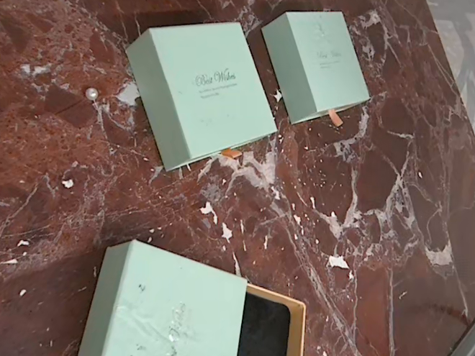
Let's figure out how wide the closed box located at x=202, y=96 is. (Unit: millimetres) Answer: 95 millimetres
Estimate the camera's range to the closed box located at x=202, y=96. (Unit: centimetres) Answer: 35.1 centimetres
